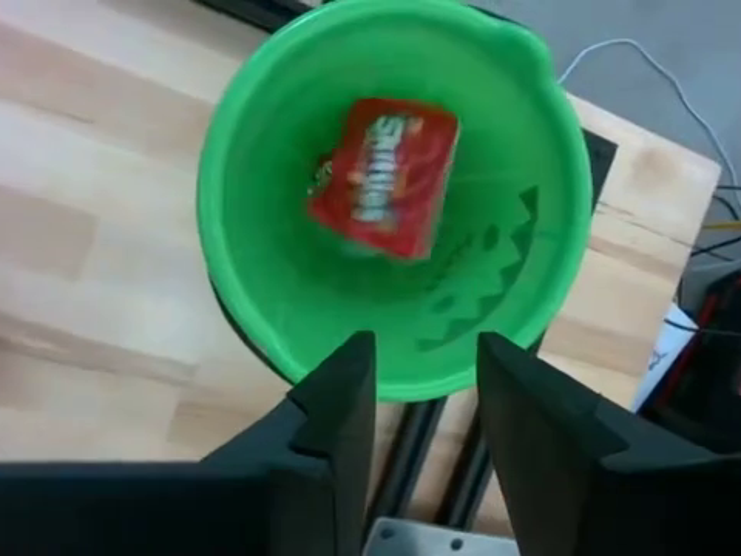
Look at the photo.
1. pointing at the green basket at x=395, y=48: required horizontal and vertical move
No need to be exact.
The move is 8 millimetres to the left and 72 millimetres up.
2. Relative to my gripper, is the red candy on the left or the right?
Left, as far as I can tell.
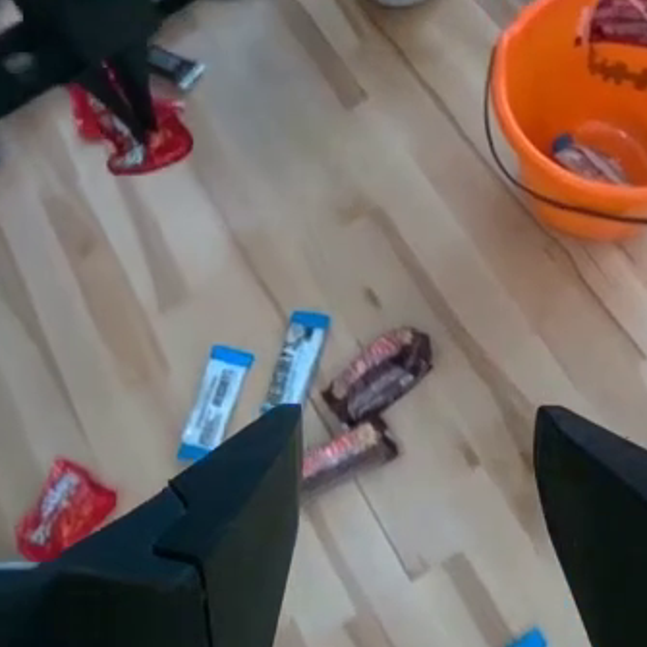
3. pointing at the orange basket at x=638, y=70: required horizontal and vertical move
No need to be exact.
The move is 183 millimetres to the right and 76 millimetres up.
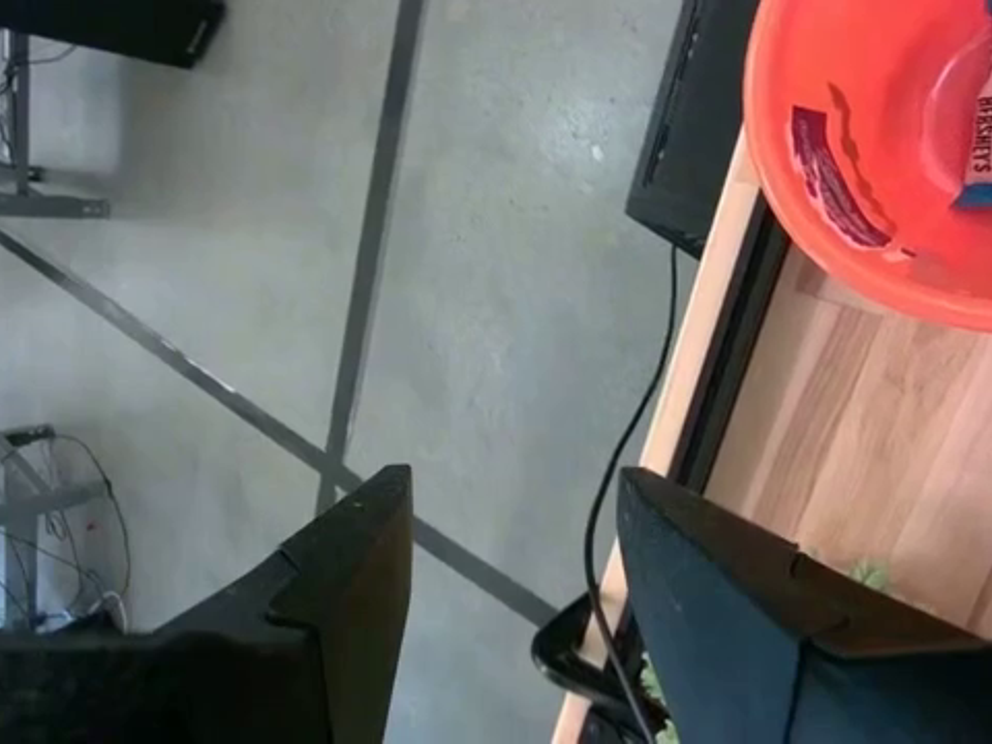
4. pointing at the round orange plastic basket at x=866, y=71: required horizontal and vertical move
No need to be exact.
The move is 161 millimetres to the right and 82 millimetres up.
